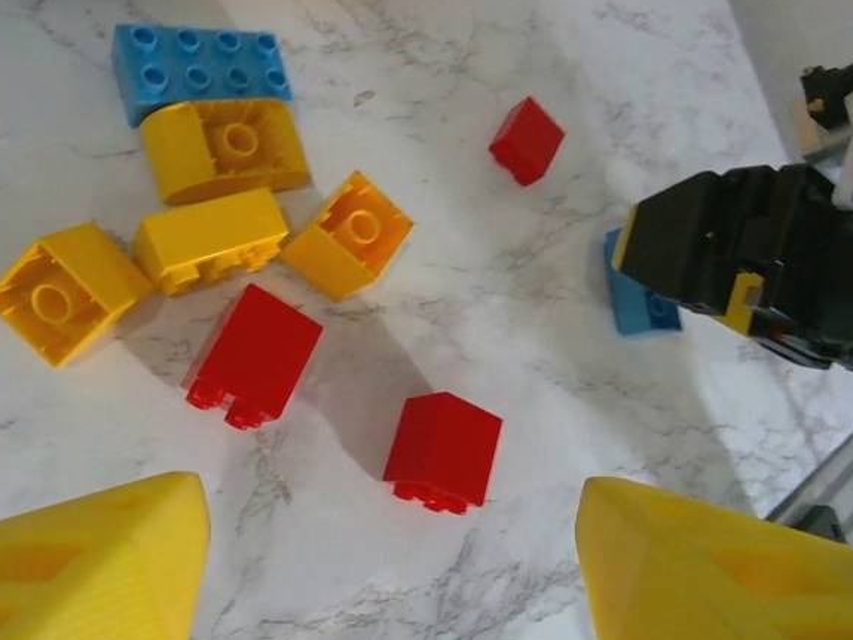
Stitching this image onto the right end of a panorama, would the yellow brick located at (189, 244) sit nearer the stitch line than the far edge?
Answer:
yes
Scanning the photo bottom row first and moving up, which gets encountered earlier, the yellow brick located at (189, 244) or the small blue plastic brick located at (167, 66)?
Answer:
the yellow brick
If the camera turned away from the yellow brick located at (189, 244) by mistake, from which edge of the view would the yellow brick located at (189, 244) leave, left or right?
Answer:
left
